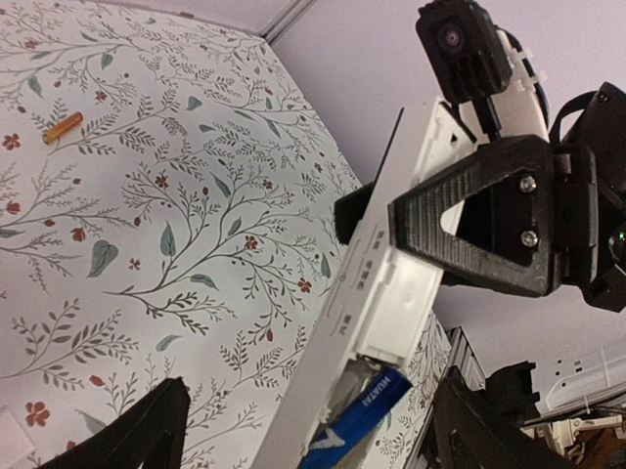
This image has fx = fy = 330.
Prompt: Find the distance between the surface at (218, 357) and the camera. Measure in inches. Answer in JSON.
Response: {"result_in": 9.7}

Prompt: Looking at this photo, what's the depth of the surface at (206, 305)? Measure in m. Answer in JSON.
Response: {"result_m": 0.261}

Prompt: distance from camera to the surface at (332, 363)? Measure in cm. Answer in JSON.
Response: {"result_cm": 8.9}

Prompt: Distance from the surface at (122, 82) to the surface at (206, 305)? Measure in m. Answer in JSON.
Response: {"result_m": 0.249}

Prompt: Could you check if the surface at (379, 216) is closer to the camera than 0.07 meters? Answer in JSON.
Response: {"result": false}

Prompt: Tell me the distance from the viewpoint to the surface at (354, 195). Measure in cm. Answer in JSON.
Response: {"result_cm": 11.5}

